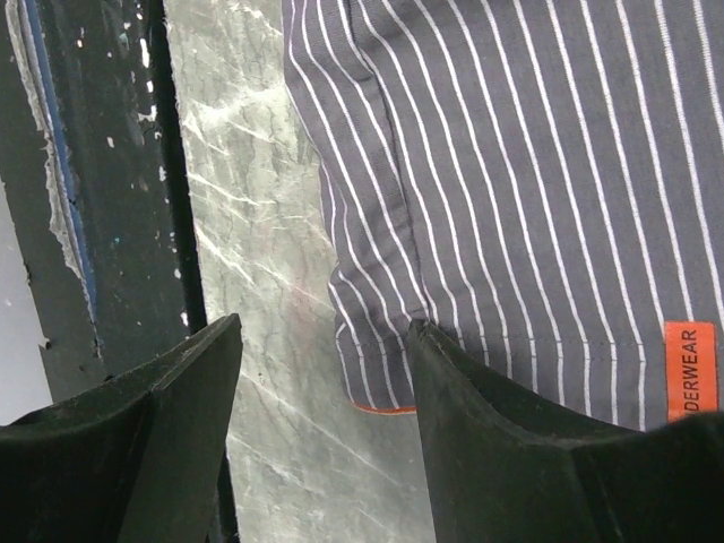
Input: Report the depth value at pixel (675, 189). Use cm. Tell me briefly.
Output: Its depth is about 11.2 centimetres.
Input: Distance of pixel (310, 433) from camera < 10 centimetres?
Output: No.
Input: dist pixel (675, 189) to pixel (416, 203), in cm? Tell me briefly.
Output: Close to 6.2 centimetres.
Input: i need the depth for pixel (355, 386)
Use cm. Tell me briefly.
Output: About 16.3 centimetres from the camera.
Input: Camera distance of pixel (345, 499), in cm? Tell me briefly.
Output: I'd say 19.6 centimetres.
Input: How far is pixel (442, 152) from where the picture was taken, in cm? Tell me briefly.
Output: Roughly 13.2 centimetres.
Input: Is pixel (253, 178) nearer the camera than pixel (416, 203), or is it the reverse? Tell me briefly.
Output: That's pixel (416, 203).
